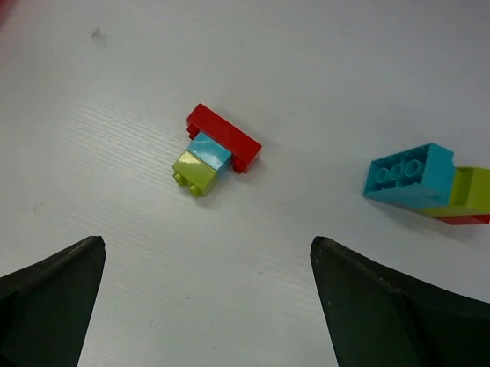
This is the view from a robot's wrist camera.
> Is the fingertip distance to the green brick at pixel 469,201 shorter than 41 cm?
Yep
